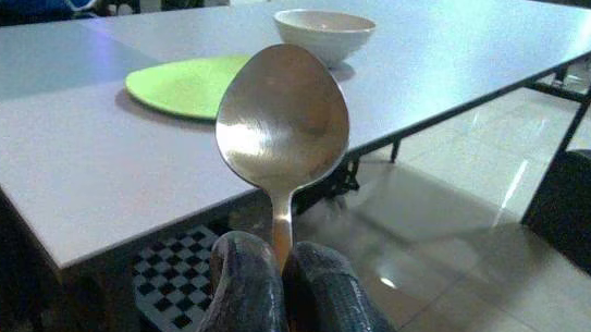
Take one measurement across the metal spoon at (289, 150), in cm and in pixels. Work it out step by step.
Physical size ≈ 3.9 cm
Endpoints: (239, 177), (348, 119)
Size in the image = sqrt((348 - 239)^2 + (177 - 119)^2) = 123 px
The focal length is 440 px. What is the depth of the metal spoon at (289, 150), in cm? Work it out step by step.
Depth = focal length * physical size / size in the image = 440 * 3.9 / 123 = 14.0 cm
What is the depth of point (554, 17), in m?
1.106
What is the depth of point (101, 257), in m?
0.315
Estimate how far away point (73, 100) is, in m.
0.530
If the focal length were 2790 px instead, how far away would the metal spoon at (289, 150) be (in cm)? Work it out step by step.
Depth = focal length * physical size / size in the image = 2790 * 3.9 / 123 = 88.5 cm
